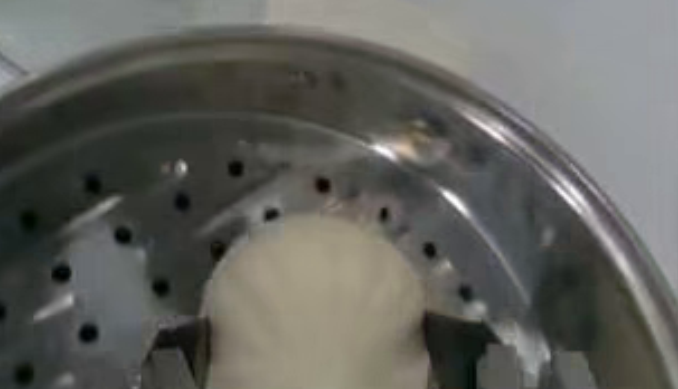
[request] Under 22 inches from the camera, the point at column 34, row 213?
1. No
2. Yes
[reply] 2
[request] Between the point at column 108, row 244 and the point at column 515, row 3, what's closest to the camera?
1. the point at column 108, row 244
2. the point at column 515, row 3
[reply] 1
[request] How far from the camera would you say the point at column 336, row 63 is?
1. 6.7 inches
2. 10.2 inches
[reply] 2
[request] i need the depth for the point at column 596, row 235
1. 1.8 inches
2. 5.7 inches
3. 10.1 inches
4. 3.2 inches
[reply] 3
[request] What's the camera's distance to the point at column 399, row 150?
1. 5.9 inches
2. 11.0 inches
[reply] 2
